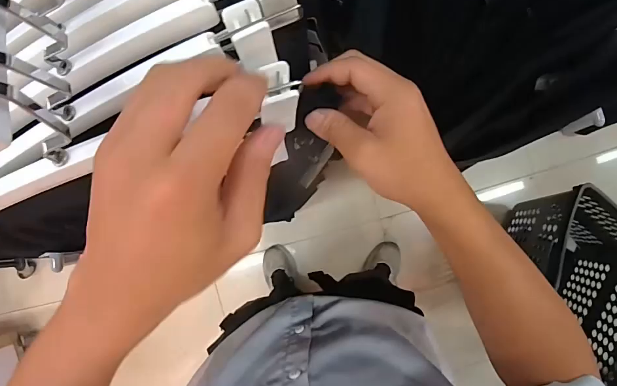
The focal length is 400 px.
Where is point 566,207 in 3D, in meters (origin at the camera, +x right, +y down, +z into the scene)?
(0.628, 0.025, 0.826)

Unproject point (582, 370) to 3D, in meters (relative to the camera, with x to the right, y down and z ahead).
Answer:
(0.223, 0.133, 0.241)

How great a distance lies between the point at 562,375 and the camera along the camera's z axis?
0.803 feet

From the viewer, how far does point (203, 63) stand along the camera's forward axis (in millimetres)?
171

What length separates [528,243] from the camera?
38.72 inches

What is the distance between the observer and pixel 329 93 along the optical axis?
271mm

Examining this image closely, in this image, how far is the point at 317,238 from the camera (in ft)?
4.493

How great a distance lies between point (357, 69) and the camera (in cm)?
25.4

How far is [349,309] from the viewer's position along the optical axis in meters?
0.422

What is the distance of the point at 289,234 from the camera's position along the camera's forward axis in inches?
54.86

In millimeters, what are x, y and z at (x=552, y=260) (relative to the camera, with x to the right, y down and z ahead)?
(567, 143, 793)

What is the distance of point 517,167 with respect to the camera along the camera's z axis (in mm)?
1290
